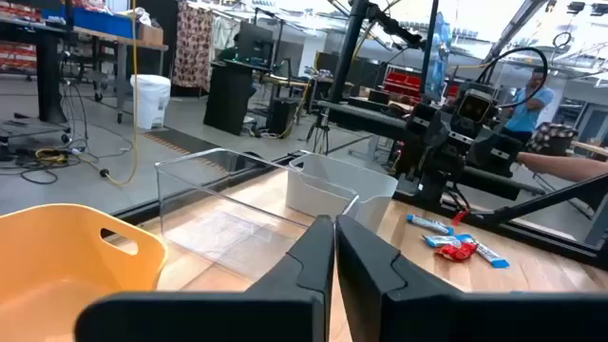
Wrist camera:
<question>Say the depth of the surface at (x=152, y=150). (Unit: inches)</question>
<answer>Around 122.3 in</answer>
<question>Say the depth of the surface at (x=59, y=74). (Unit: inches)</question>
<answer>Around 111.5 in</answer>
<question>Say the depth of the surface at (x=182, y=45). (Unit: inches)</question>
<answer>Around 193.7 in</answer>
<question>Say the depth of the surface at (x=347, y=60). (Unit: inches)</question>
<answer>Around 45.2 in</answer>
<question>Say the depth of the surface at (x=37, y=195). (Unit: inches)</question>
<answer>Around 76.6 in</answer>
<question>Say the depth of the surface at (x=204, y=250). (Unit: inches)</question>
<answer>Around 15.6 in</answer>
